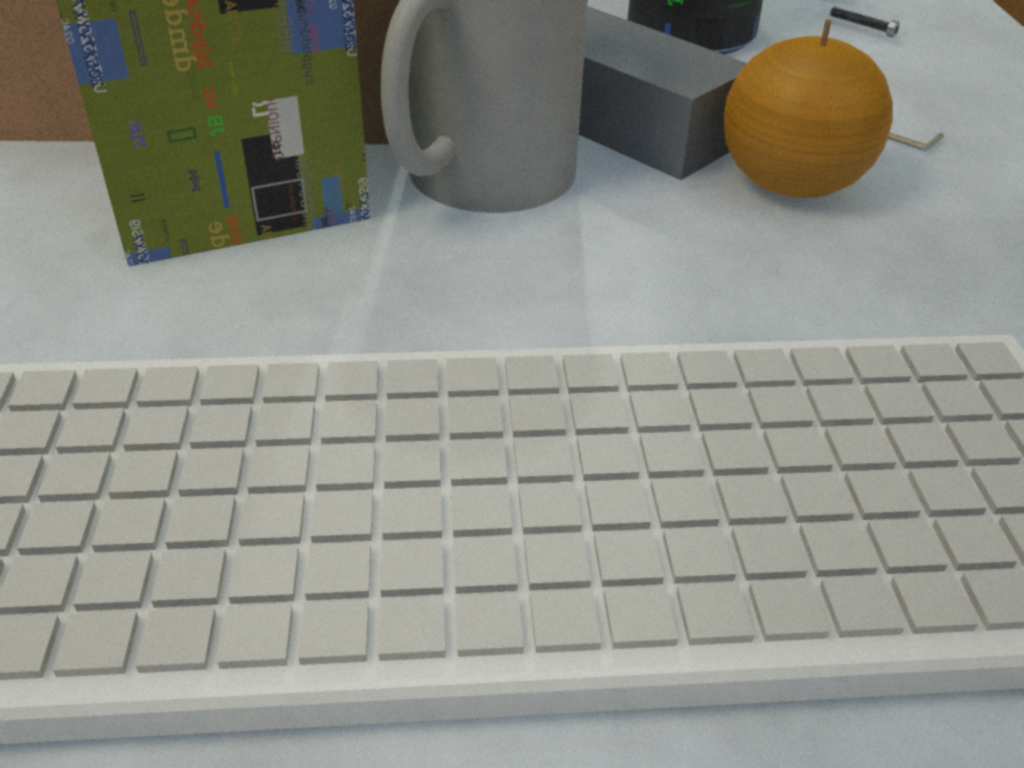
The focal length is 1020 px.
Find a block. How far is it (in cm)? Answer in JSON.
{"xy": [654, 95], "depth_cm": 44.2}
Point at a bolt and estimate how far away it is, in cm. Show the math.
Position in the image: (866, 21)
Edges: (831, 8), (898, 30)
Size in the image = √((898 - 831)² + (30 - 8)²) = 71 px
Physical size ≈ 4.2 cm
Depth = focal length × physical size / size in the image = 1020 × 4.2 / 71 = 60.3 cm
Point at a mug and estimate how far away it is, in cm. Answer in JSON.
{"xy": [485, 99], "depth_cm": 39.7}
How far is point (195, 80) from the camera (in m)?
0.359
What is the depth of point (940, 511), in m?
0.283
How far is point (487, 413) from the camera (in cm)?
30.9
